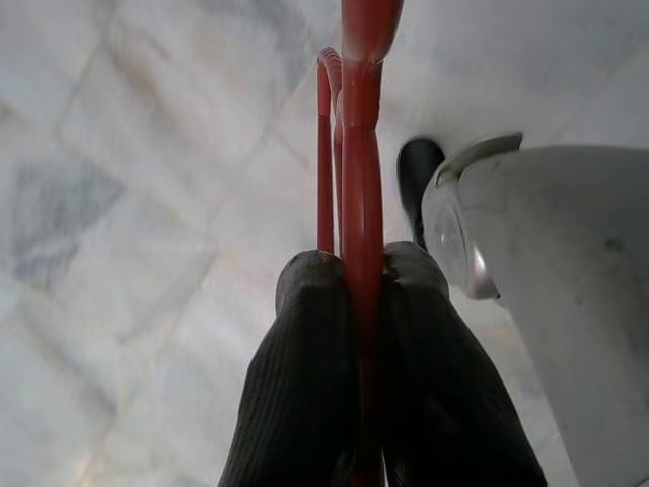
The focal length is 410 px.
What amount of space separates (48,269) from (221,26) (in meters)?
0.47

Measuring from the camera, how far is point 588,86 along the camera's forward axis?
53.9 centimetres

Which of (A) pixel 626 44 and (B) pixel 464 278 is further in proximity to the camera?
(A) pixel 626 44

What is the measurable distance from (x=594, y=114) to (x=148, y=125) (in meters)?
0.62

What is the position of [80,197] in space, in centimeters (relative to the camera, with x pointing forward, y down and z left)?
(63.3, -6.6, 39.2)

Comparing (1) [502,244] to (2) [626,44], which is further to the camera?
(2) [626,44]

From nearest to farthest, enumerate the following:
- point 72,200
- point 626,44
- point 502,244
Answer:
point 502,244, point 626,44, point 72,200

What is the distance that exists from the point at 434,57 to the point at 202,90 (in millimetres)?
325

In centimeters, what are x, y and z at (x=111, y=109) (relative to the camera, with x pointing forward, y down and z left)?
(60.1, -19.3, 32.7)

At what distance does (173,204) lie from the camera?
2.056 ft

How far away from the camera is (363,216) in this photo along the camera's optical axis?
0.255ft

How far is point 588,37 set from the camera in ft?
1.72

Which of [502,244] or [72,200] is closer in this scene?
[502,244]

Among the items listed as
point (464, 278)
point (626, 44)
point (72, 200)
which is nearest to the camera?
point (464, 278)

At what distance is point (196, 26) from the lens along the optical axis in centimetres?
56.5

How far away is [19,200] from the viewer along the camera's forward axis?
2.115 ft

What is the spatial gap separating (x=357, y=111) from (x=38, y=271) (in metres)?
0.77

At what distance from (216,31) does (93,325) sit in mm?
503

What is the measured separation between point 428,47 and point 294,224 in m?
0.30

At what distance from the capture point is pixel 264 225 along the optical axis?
617mm

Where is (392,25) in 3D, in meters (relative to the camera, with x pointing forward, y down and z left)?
(0.066, -0.035, -0.010)

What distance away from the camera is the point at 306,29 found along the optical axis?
0.55 metres

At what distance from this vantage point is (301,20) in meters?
0.55
